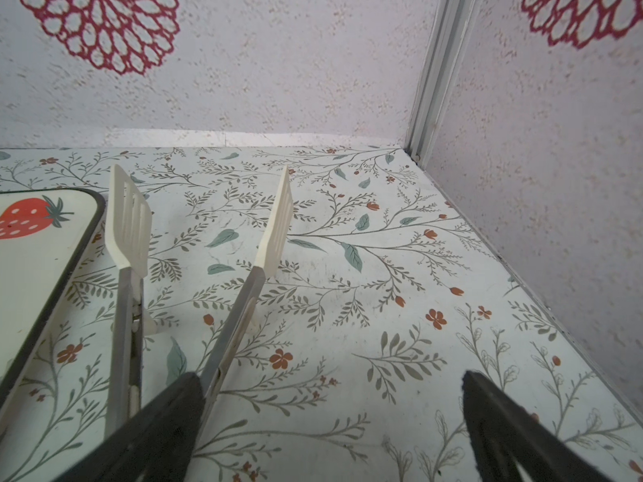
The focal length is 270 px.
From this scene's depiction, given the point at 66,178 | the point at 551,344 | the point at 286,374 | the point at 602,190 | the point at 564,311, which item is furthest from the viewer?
the point at 66,178

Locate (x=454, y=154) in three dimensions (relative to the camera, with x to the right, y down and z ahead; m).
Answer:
(0.214, -0.130, 0.419)

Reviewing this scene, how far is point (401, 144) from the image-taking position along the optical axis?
512mm

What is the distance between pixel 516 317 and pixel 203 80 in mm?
476

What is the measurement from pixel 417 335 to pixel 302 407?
0.099 meters

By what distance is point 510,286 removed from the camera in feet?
0.816

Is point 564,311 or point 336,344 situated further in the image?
point 564,311

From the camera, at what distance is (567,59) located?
10.19 inches

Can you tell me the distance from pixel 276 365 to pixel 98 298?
15.0cm

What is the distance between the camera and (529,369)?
0.634 feet

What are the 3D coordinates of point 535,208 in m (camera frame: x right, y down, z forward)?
(0.247, -0.036, 0.297)

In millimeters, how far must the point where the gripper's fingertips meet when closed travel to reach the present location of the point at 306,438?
88

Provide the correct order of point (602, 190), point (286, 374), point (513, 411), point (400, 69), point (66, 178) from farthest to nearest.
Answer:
point (400, 69), point (66, 178), point (602, 190), point (286, 374), point (513, 411)

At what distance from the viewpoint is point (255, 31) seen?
14.68 inches

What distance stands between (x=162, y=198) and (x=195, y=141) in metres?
0.169

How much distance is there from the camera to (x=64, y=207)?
0.923ft

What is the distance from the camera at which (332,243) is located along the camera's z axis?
27.9 centimetres

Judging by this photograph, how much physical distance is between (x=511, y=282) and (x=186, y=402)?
280mm

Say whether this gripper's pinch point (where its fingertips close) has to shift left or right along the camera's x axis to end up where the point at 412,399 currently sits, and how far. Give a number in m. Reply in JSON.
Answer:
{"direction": "right", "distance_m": 0.057}

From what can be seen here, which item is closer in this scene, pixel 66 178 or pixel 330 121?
pixel 66 178

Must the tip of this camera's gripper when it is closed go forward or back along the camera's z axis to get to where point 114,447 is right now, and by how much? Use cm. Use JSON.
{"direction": "back", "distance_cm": 3.0}

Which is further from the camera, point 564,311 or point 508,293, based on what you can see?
point 564,311

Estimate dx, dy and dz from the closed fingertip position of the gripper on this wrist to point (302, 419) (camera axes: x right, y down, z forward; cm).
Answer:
(-1.5, 5.3, 7.1)

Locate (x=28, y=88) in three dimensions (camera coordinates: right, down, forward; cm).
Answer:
(-39.1, -19.1, 37.4)

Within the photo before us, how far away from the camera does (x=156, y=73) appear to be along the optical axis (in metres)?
0.386

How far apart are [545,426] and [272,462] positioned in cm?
17.1

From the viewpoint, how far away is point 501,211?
0.342 meters
